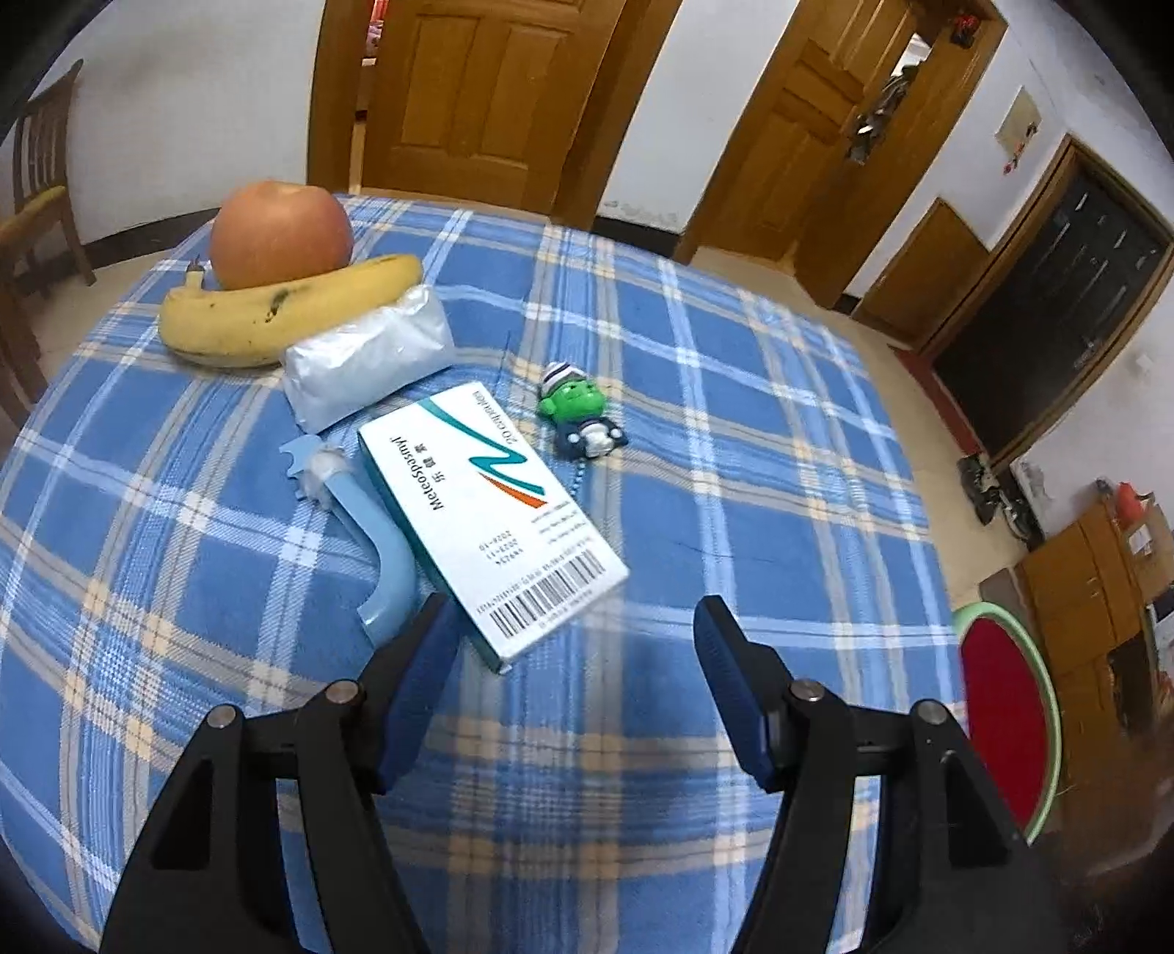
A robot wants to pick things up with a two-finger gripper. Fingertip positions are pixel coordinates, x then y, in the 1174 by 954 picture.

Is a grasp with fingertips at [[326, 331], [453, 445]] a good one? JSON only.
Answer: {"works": false, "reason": "blocked"}

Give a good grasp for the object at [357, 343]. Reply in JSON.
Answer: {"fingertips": [[273, 404], [451, 327]]}

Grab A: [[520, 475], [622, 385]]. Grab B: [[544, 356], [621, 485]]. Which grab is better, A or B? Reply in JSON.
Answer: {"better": "B", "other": "blocked"}

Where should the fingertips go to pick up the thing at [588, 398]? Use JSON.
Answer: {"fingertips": [[512, 364], [643, 479]]}

